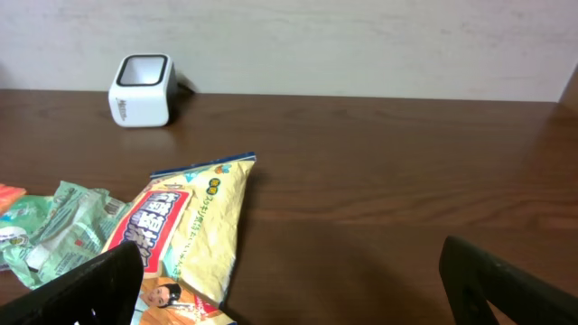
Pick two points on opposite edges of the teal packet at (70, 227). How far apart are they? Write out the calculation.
Physical size ≈ 10.3 cm
Edge pixels: (23, 283), (103, 189)
Size in the image = √((103 - 23)² + (283 - 189)²) = 123 px
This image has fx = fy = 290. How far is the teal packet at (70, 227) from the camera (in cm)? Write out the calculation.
Distance from the camera = focal length × physical size / size in the image = 290 × 10.3 / 123 = 24.3 cm
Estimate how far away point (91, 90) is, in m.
0.596
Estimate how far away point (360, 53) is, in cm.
54.4
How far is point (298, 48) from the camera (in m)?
0.539
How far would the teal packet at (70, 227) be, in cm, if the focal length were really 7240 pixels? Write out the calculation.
Distance from the camera = focal length × physical size / size in the image = 7240 × 10.3 / 123 = 606.3 cm
